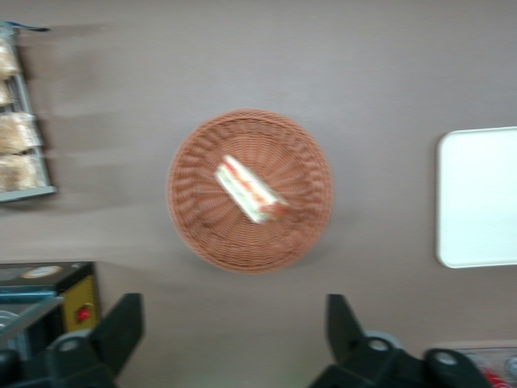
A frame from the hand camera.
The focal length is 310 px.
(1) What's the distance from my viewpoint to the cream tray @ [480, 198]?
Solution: 59.6 cm.
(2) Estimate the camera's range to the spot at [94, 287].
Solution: 64.7 cm.
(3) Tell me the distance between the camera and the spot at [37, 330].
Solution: 51.0 cm.
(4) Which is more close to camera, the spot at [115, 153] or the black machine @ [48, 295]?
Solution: The black machine @ [48, 295].
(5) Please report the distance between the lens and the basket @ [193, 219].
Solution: 59.5 cm.
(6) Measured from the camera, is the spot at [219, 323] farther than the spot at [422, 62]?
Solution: Yes.
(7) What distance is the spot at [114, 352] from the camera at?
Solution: 11.9 cm.
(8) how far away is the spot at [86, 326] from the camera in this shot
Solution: 60.1 cm.
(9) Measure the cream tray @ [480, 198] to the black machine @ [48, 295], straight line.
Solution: 79.5 cm.
